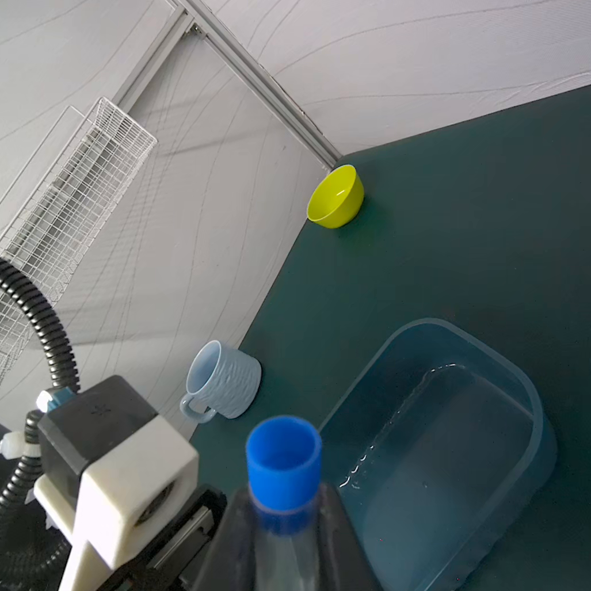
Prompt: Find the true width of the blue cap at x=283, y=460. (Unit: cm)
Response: 1.5 centimeters

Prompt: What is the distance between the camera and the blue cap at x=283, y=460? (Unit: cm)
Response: 8.1 centimeters

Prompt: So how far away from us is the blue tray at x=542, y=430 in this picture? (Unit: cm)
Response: 25.8 centimeters

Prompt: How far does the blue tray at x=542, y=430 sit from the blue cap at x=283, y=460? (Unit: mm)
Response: 255 millimeters

